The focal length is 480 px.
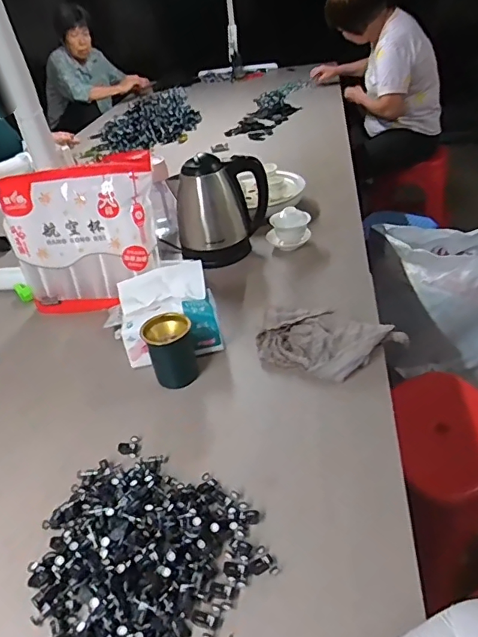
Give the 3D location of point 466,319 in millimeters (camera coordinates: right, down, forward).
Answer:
(538, 4, 1137)

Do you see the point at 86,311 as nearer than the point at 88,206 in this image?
No

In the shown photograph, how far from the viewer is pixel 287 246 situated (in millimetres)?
1076

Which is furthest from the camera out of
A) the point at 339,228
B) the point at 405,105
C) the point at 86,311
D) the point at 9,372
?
the point at 405,105

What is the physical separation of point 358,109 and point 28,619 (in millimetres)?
2061

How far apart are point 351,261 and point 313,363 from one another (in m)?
0.298

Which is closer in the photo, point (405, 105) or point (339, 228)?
point (339, 228)

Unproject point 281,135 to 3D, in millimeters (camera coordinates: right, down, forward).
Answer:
(153, -655, 1721)

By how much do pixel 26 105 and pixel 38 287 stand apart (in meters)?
0.341

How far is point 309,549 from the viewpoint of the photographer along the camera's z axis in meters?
0.530

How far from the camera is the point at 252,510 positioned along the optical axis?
57.1 centimetres

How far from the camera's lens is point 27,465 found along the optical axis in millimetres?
684

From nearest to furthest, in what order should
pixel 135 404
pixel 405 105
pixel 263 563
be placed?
pixel 263 563 < pixel 135 404 < pixel 405 105

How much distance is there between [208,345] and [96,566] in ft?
1.252

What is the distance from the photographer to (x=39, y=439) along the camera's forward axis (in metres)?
0.723

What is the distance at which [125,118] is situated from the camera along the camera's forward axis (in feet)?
6.813

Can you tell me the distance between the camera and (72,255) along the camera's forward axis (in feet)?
2.991

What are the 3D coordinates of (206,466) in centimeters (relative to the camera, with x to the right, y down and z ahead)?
(-4.2, 19.6, 63.5)

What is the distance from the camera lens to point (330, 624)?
0.479m

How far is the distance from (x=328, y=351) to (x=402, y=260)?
23.61 inches

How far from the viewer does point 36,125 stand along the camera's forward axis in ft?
2.818

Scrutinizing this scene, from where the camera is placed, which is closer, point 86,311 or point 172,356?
point 172,356
